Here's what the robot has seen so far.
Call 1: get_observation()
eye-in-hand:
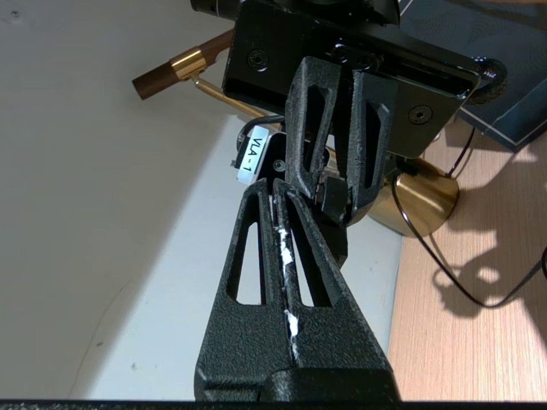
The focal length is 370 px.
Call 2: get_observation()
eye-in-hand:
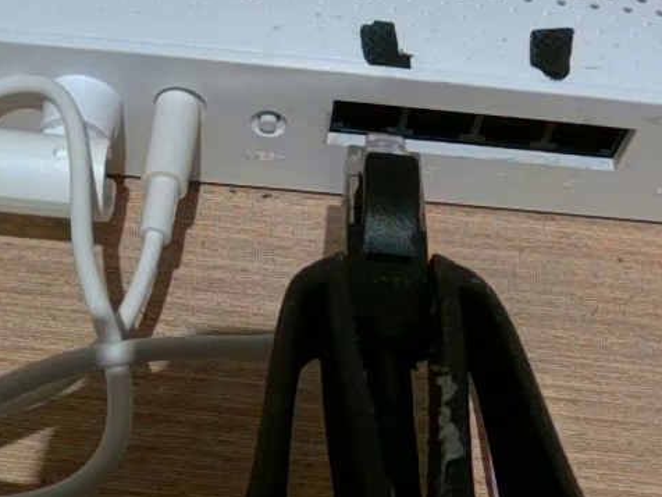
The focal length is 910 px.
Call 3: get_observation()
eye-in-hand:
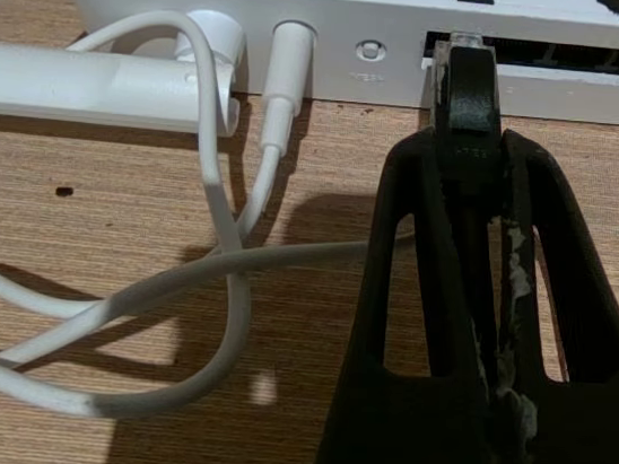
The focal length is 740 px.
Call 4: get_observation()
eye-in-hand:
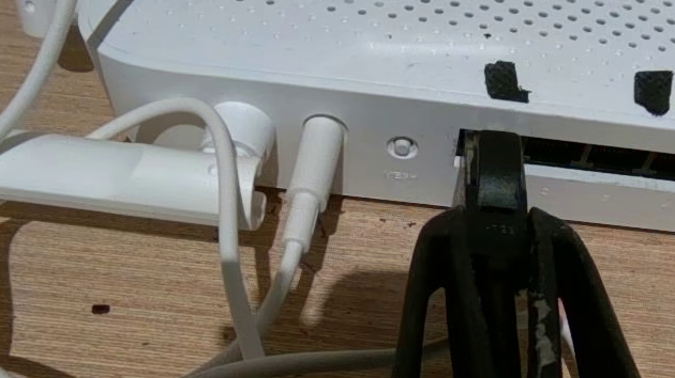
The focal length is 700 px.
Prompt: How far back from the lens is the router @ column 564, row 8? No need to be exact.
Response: 15 centimetres

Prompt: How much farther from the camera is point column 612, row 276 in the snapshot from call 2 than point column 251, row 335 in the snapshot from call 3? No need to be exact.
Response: 4 centimetres

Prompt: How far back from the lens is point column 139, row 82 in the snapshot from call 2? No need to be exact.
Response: 16 centimetres

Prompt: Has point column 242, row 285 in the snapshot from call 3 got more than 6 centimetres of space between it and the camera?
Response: Yes

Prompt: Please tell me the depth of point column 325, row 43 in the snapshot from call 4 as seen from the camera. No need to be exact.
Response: 15 centimetres

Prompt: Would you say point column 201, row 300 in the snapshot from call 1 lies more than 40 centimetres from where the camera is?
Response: Yes

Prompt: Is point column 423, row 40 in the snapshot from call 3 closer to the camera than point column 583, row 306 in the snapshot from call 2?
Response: Yes

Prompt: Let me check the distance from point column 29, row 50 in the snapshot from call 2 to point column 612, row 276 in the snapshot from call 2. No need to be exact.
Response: 12 centimetres

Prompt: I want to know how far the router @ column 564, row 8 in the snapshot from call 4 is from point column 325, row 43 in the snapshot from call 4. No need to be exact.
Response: 5 centimetres

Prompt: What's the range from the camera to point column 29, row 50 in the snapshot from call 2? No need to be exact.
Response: 16 centimetres

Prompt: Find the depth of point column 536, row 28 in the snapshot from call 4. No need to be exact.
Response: 15 centimetres

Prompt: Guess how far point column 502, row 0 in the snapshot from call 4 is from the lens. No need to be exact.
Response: 15 centimetres

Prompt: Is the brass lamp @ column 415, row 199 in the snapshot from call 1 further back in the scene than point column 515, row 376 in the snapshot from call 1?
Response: Yes

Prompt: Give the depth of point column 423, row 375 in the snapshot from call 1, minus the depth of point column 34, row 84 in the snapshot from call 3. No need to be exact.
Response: 36 centimetres

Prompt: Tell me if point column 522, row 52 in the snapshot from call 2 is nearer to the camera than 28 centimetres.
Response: Yes

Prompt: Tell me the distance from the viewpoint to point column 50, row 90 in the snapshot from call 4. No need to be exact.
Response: 19 centimetres

